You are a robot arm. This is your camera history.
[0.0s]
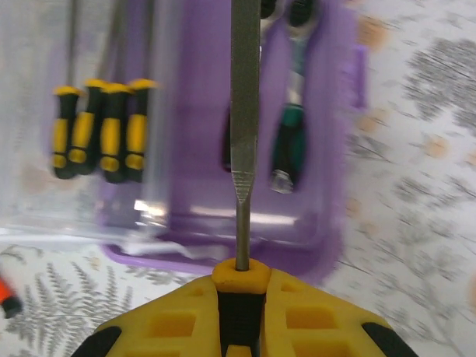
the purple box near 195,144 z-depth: 10.2 inches.
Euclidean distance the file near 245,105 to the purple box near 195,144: 7.1 inches.
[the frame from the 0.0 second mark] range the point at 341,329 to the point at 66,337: 12.4 inches.
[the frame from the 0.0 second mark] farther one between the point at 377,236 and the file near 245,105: The point at 377,236.
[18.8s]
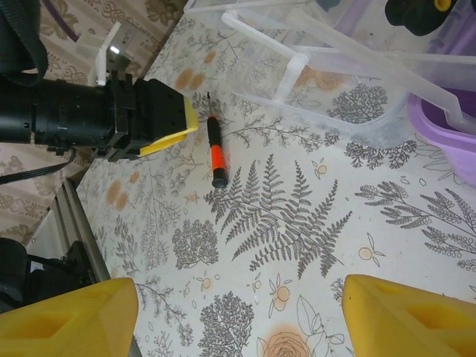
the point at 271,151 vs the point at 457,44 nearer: The point at 457,44.
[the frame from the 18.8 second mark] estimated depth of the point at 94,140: 10.5 inches.
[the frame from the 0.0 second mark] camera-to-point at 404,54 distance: 8.5 inches.
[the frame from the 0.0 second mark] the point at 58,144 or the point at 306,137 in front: The point at 58,144.
